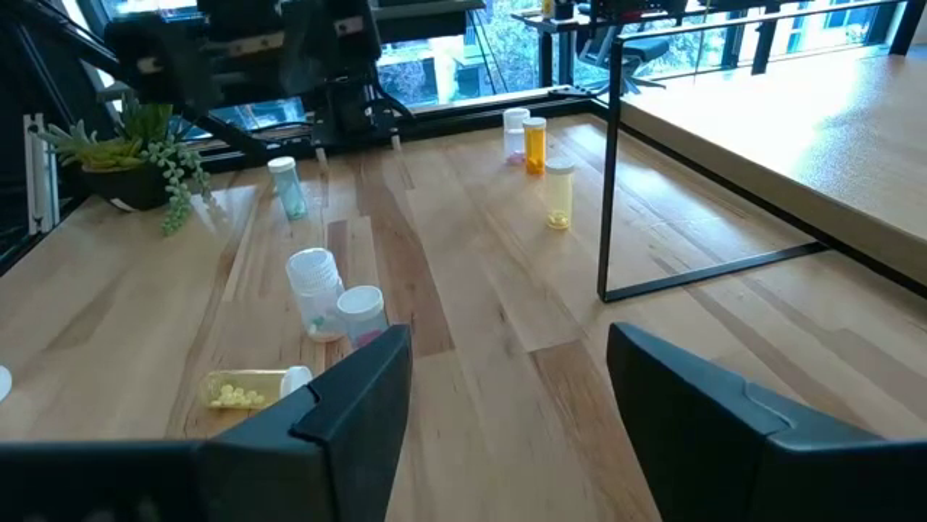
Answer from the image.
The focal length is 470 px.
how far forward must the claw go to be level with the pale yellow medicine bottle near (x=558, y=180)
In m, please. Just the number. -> 0.328
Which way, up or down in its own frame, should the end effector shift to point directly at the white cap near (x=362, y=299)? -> down
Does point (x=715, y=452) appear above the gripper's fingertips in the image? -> no
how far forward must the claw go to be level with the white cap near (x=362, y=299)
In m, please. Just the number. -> 0.151
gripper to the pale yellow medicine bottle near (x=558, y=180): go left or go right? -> right
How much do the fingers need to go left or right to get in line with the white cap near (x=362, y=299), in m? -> left 0.075
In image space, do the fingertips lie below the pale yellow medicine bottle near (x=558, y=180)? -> yes
